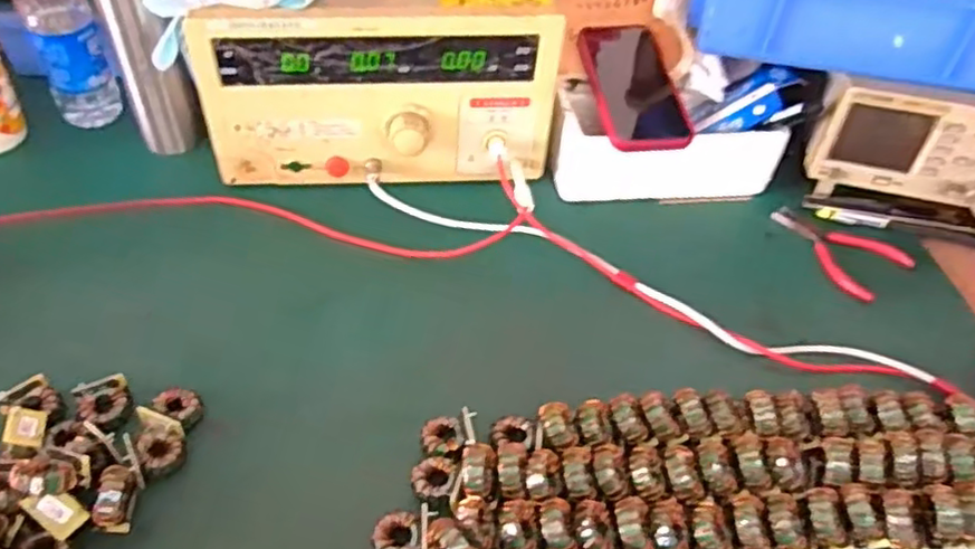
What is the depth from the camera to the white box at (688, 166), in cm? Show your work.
Edges: (553, 133), (771, 182)
Physical span across the line of sight: about 22.4 cm
Span in the image = sqrt((771 - 553)^2 + (182 - 133)^2) = 223 px
Focal length: about 700 px
Distance = focal length * physical span / span in the image = 700 * 22.4 / 223 = 70.3 cm
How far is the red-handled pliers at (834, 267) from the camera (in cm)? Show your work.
Edges: (770, 216), (915, 265)
Physical span across the line of sight: about 14.3 cm
Span in the image = sqrt((915 - 770)^2 + (265 - 216)^2) = 153 px
Distance = focal length * physical span / span in the image = 700 * 14.3 / 153 = 65.4 cm
